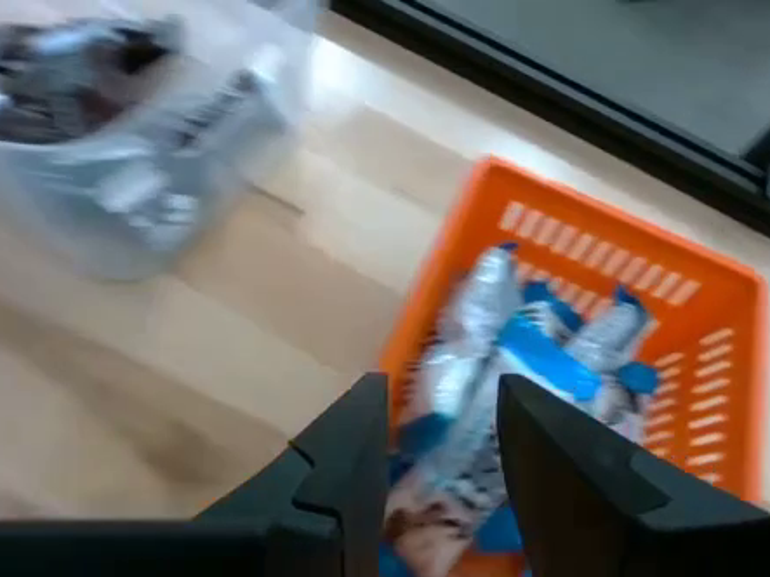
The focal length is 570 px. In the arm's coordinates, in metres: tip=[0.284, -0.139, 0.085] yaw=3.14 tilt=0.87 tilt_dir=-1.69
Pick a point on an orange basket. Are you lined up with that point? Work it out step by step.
Orange basket: at (590, 249)
Going straight down, the gripper lands at: (407, 481)
Gap right in the picture ≈ 0.069 m
Gap up in the picture ≈ 0.086 m
Picture right, in the arm's axes = (cos(yaw), sin(yaw)) = (cos(3.14), sin(3.14)) = (-1.000, 0.002)
Picture up, in the arm's axes = (-sin(yaw), cos(yaw)) = (-0.002, -1.000)
Move = gap right × picture right + gap up × picture up = 0.069 × (-1.000, 0.002) + 0.086 × (-0.002, -1.000) = (-0.069, -0.086) m
Target = tip + move = (0.284, -0.139) + (-0.069, -0.086) = (0.215, -0.225) m
Length of the move = √((-0.069)² + (-0.086)²) = 0.110 m
Lined up (within 0.02 m)? 0.110 ≥ 0.02, so no
